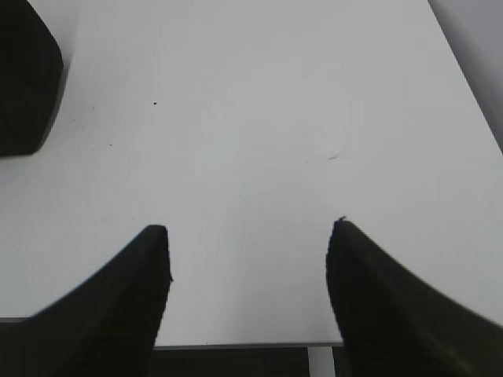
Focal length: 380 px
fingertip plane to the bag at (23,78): 12.2 in
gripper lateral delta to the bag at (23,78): Left: 8.8 in
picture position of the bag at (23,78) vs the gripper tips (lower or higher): Higher
